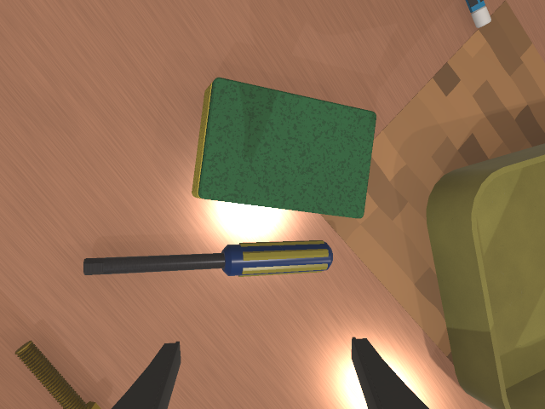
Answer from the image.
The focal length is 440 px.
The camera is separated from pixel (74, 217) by 244 millimetres.
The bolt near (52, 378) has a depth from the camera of 233 millimetres.
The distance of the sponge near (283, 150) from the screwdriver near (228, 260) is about 71 millimetres.
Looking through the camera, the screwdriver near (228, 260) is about 255 millimetres away.
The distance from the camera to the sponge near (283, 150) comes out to 249 millimetres.
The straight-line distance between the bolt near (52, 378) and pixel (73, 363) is 15 millimetres.
